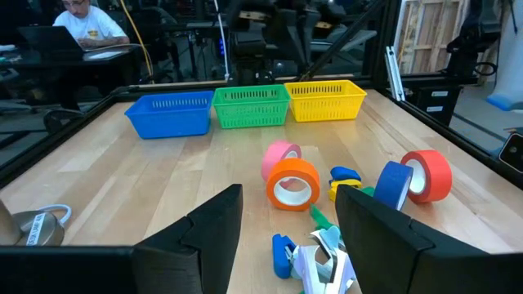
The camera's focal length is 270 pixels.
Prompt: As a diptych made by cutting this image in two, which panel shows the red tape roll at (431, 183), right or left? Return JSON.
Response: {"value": "right"}

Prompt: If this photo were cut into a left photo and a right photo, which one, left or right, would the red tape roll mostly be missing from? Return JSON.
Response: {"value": "left"}

